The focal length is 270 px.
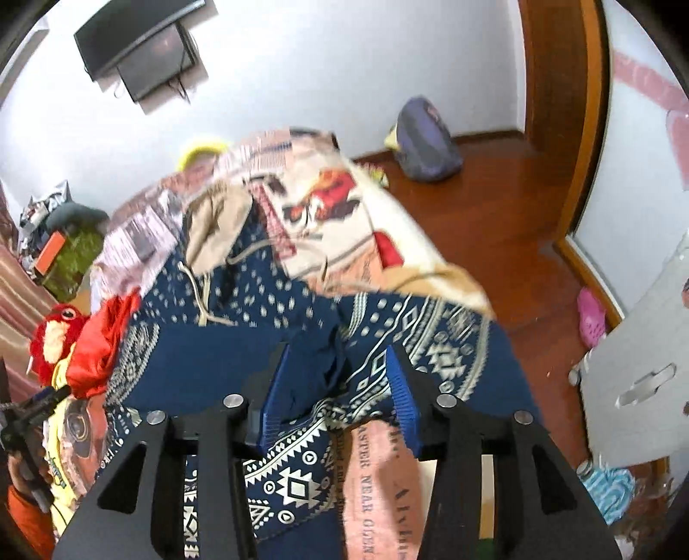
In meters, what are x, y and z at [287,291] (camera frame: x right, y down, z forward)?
(-0.060, 0.007, 0.319)

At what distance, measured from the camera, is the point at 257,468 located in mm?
177

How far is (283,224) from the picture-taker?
0.50m

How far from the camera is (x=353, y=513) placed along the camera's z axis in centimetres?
16.9

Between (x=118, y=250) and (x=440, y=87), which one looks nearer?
(x=118, y=250)

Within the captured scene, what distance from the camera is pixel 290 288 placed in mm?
318

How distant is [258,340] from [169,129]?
143.2cm

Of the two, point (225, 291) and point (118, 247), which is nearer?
point (225, 291)

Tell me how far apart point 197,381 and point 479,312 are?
34.9cm

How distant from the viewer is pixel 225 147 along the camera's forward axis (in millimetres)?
1227

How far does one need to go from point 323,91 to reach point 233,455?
149.2 cm

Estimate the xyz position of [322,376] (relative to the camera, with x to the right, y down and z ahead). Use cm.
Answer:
(-1.2, 8.1, 22.6)

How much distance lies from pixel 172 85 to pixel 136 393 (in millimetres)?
1421

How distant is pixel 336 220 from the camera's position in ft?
1.51

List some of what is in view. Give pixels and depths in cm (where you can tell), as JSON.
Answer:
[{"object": "wooden floor", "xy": [495, 223], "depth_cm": 98.5}, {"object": "large navy hoodie", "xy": [241, 358], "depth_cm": 29.6}, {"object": "backpack", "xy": [424, 141], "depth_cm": 115.1}, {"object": "white cabinet", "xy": [637, 378]}]

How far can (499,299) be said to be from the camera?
790 mm

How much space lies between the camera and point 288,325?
1.002 ft

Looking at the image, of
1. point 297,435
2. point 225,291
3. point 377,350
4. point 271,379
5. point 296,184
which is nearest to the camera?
point 271,379
